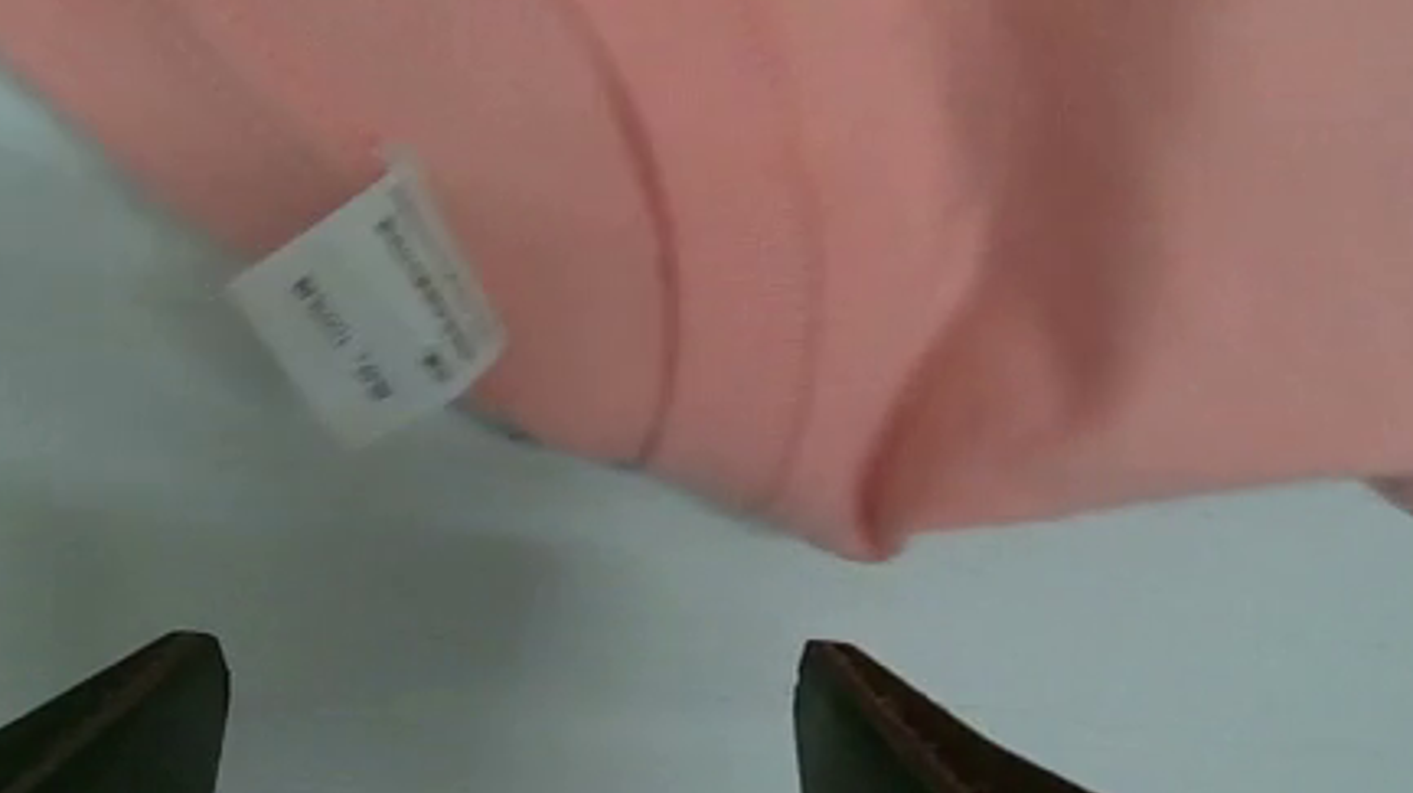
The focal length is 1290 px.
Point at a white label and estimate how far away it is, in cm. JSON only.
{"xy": [373, 337], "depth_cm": 18.7}
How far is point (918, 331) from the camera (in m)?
0.204
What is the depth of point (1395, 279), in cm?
21.4
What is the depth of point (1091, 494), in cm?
22.1
